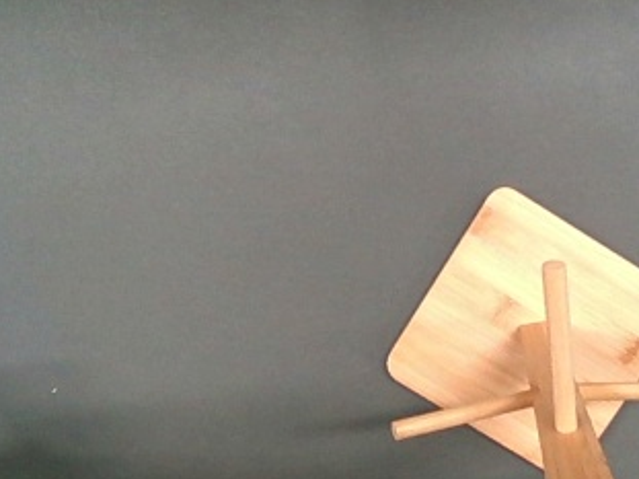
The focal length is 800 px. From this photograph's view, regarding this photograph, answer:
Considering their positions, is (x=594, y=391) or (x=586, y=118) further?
(x=586, y=118)

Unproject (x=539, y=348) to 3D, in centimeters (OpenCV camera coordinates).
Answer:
(13.6, 6.7, 47.9)

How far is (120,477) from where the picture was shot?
0.642 metres

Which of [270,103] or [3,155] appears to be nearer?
[270,103]

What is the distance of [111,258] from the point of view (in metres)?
0.624

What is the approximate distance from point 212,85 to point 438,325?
0.240 m

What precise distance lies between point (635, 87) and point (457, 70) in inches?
4.94

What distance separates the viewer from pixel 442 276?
0.570 meters

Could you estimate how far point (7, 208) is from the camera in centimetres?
63.6

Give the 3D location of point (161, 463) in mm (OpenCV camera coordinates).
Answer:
(-122, 175, 634)

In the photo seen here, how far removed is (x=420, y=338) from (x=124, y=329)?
0.746 feet

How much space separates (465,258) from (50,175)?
0.317 m

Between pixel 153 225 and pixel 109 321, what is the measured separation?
0.273 feet

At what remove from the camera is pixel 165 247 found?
615 mm

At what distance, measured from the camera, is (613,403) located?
55.1cm

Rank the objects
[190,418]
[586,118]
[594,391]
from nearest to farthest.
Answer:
[594,391] → [586,118] → [190,418]

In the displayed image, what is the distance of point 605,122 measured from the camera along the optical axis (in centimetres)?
54.2

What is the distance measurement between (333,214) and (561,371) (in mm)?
286

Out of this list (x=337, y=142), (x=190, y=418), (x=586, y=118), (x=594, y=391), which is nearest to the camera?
(x=594, y=391)

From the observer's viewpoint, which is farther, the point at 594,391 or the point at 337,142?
the point at 337,142

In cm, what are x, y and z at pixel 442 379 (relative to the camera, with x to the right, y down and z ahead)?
(9.1, 10.3, 57.8)

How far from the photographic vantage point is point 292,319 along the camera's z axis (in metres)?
0.601

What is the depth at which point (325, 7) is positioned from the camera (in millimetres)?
573
